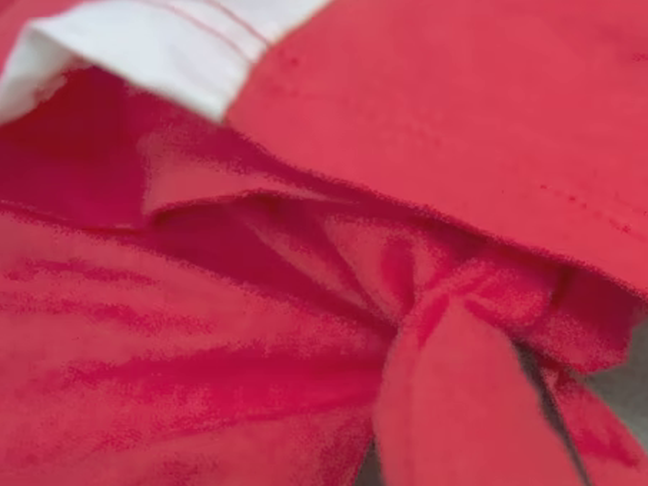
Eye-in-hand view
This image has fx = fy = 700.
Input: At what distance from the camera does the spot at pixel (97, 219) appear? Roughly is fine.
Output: It's roughly 13 cm from the lens.
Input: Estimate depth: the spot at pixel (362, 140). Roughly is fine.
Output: Maybe 10 cm.
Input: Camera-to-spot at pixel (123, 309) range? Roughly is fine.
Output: Approximately 12 cm.
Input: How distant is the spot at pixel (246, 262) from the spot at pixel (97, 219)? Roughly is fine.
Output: Looks like 3 cm.
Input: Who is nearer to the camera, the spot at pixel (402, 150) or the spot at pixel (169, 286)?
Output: The spot at pixel (402, 150), I think.
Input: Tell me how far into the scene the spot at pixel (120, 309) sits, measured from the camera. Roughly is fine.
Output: Looks like 12 cm.
